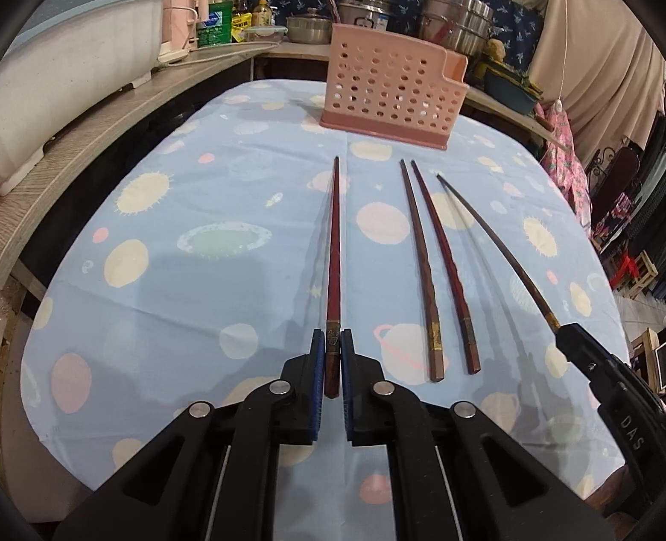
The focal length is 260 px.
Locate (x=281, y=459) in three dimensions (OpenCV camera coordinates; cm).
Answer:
(-2.7, 10.0, 11.1)

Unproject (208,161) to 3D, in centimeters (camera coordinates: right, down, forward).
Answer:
(-13.3, -11.7, 24.3)

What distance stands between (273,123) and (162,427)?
0.347 meters

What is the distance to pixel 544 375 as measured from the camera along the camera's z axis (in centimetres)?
14.9

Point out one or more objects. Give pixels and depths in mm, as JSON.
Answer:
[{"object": "red chopstick", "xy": [334, 256], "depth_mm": 177}]

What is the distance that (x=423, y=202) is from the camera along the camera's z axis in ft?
0.792

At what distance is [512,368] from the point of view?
0.500 feet

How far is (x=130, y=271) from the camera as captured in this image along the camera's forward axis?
0.520ft

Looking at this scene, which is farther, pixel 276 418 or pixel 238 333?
pixel 238 333

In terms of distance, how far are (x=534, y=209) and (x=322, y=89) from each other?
1.380 ft

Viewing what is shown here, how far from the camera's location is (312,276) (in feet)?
0.587

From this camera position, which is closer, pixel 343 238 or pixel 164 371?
pixel 164 371

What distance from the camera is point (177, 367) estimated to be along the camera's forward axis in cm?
13.0

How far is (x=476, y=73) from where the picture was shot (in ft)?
2.226

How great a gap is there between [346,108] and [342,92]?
0.023 metres

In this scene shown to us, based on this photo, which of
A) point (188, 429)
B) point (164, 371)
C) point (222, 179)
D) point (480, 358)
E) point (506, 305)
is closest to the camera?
point (188, 429)

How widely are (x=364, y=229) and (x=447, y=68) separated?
11.59 inches

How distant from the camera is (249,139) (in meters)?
0.274
